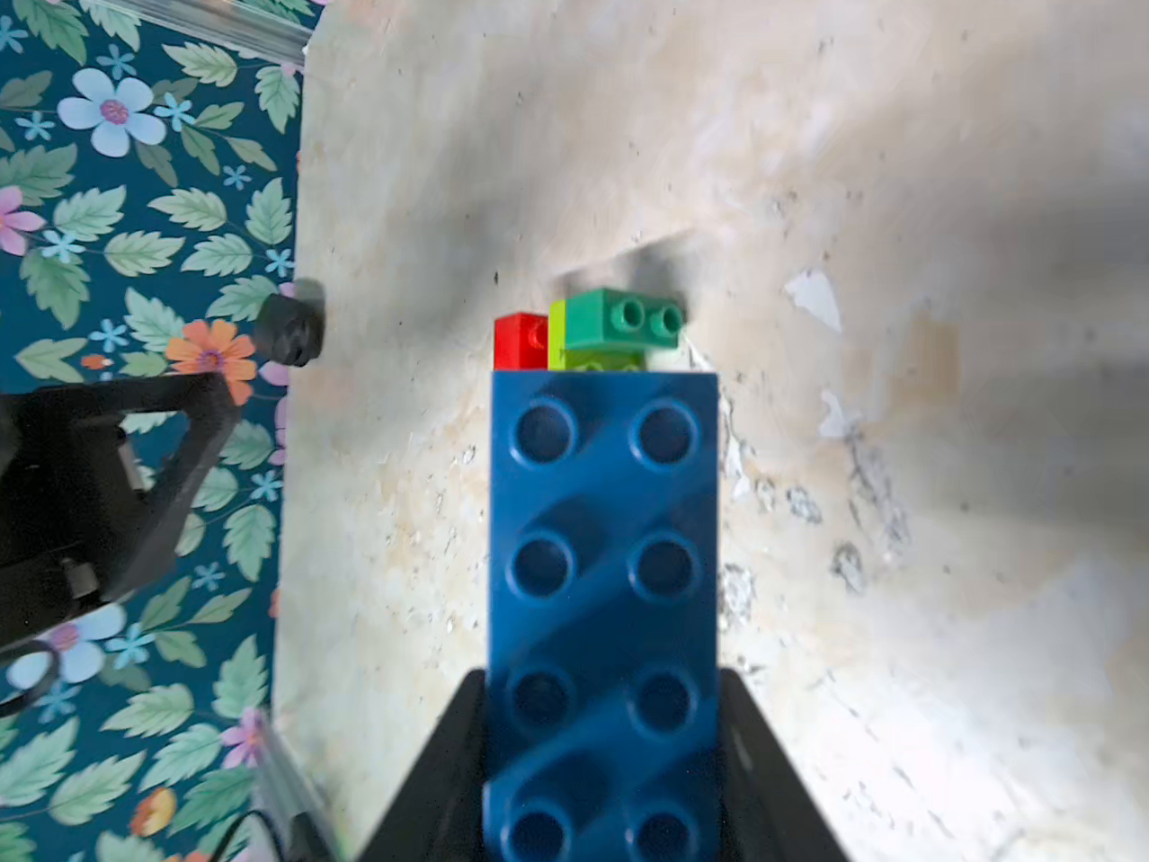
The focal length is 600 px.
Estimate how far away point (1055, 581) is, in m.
0.113
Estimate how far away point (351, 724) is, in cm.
42.5
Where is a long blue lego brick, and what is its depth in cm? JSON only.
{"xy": [601, 669], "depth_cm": 8.0}
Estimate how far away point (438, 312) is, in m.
0.348
